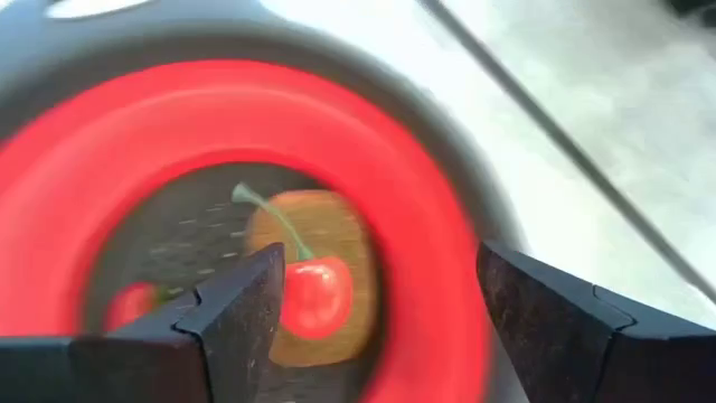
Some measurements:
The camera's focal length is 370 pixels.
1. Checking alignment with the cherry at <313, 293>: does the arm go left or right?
left
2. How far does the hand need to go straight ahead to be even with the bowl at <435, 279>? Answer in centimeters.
3.5
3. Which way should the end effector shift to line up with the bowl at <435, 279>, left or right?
right
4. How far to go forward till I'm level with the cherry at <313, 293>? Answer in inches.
0.6
